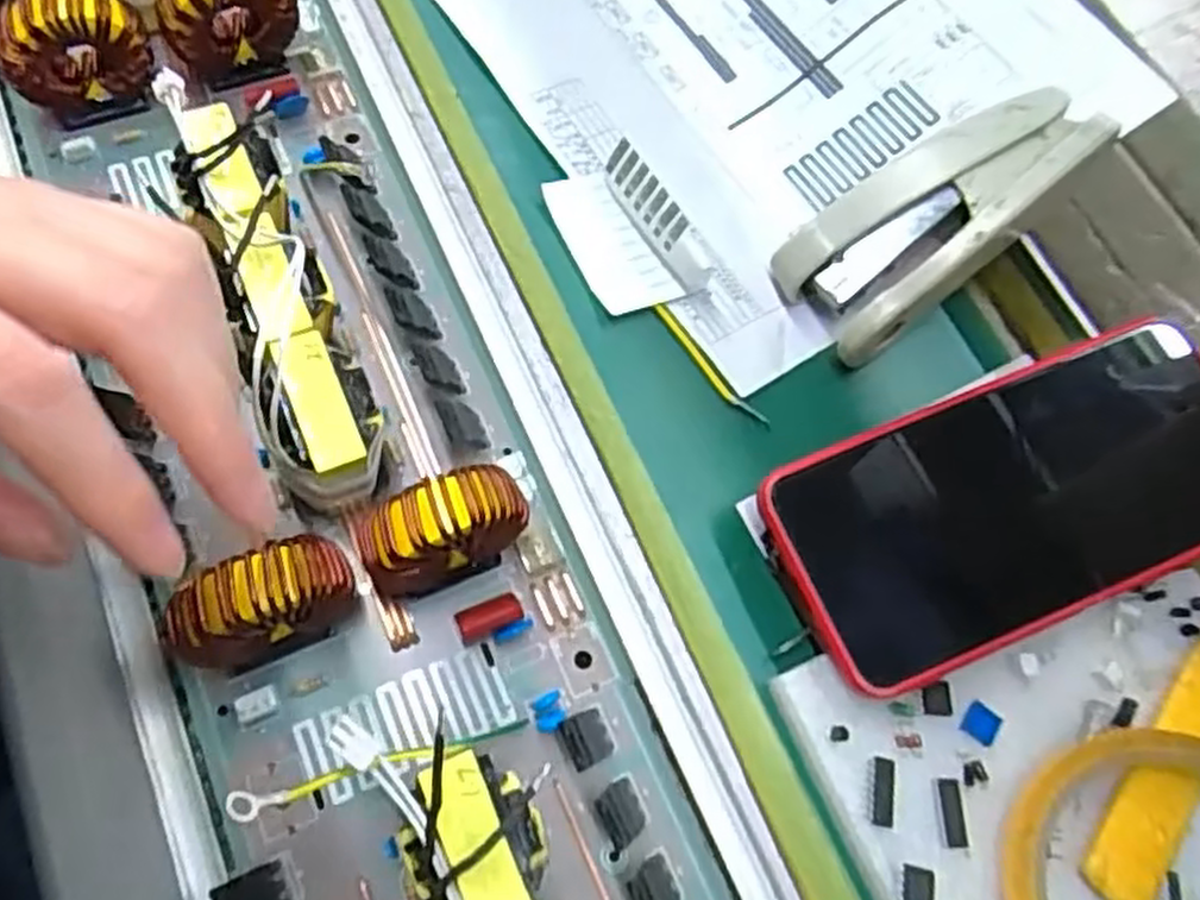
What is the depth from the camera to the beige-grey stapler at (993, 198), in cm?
33.2
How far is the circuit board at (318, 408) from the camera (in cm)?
30.0
